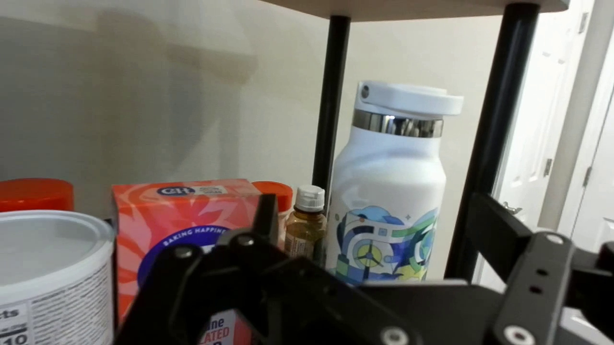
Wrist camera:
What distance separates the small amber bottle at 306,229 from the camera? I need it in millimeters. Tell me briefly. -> From the viewpoint of this photo, the small amber bottle at 306,229 is 354 mm away.
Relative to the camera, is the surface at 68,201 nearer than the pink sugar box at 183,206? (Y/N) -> N
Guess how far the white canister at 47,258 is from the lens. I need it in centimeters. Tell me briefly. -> In camera coordinates, the white canister at 47,258 has a depth of 19.0 cm.
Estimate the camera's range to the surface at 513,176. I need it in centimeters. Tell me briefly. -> Seen from the camera, the surface at 513,176 lies at a depth of 159.3 cm.
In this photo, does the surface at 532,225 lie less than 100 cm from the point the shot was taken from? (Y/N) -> N
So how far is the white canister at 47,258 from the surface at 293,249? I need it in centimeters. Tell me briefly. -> The Euclidean distance from the white canister at 47,258 to the surface at 293,249 measures 21.0 cm.
